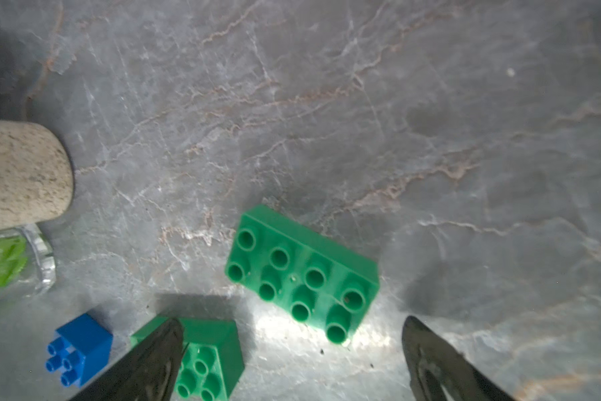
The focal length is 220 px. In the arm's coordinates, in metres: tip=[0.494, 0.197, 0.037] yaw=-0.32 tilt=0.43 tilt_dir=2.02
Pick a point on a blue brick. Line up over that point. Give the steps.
Blue brick: at (79, 347)
Where the gripper would land: (295, 325)
Gap right in the picture ≈ -0.160 m
Gap up in the picture ≈ -0.057 m
Picture right, in the arm's axes = (cos(yaw), sin(yaw)) = (cos(-0.32), sin(-0.32)) = (0.949, -0.315)
Picture up, in the arm's axes = (-sin(yaw), cos(yaw)) = (0.315, 0.949)
Move = gap right × picture right + gap up × picture up = -0.160 × (0.949, -0.315) + (-0.057) × (0.315, 0.949) = (-0.170, -0.004) m
Target = tip + move = (0.494, 0.197) + (-0.170, -0.004) = (0.324, 0.193) m
Length of the move = √((-0.170)² + (-0.004)²) = 0.170 m
Lined up to begin with (within 0.02 m)? 0.170 ≥ 0.02, so no
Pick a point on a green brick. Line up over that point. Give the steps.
Green brick: at (302, 272)
Where the gripper would land: (295, 325)
Gap right in the picture ≈ 0.002 m
Gap up in the picture ≈ 0.022 m
Picture right, in the arm's axes = (cos(yaw), sin(yaw)) = (cos(-0.32), sin(-0.32)) = (0.949, -0.315)
Picture up, in the arm's axes = (-sin(yaw), cos(yaw)) = (0.315, 0.949)
Move = gap right × picture right + gap up × picture up = 0.002 × (0.949, -0.315) + 0.022 × (0.315, 0.949) = (0.009, 0.020) m
Target = tip + move = (0.494, 0.197) + (0.009, 0.020) = (0.503, 0.217) m
Length of the move = √(0.009² + 0.020²) = 0.022 m
Lined up to begin with (within 0.02 m)? 0.022 ≥ 0.02, so no
